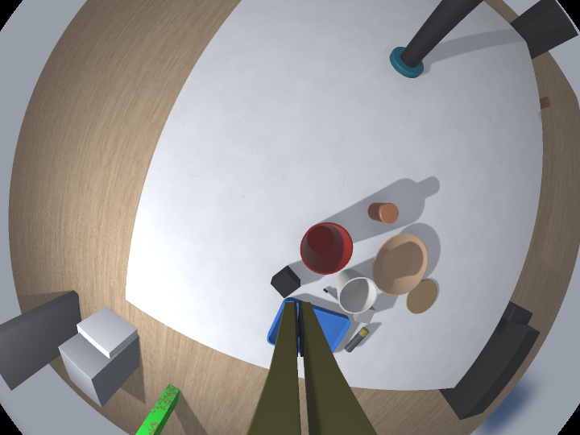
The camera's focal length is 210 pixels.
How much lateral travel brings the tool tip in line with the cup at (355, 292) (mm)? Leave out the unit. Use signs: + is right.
+133
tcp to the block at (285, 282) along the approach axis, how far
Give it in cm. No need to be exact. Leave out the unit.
27
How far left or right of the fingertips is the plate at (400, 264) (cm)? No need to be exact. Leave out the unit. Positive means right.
+24
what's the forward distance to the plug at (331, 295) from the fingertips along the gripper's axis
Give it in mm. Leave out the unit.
303
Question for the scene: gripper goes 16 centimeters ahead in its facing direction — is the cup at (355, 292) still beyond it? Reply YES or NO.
YES
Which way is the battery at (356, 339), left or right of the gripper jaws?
right
